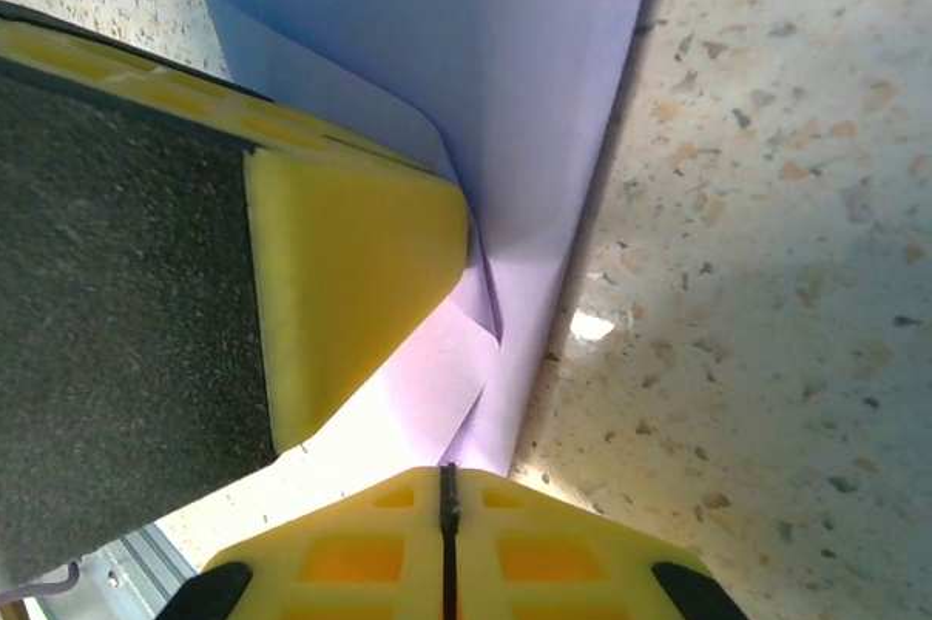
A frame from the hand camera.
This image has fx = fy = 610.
[request] Given the gripper's current pointing direction, how far ahead of the fingertips is the paper @ column 530, row 85 in cm? Answer in a sentence.
[reply] The forward offset of the paper @ column 530, row 85 from the gripper's fingertips along the tool axis is 1.9 centimeters.
[request] Is the target, the paper @ column 530, row 85, left or right of where the fingers are? Answer in a sentence.
[reply] With the gripper as reference, the paper @ column 530, row 85 sits to the right.
[request] In the hand cam, gripper up or down to aim squarely at the paper @ column 530, row 85? Answer in a sentence.
[reply] For the fingers to point right at the paper @ column 530, row 85, the wrist-cam view says move up.
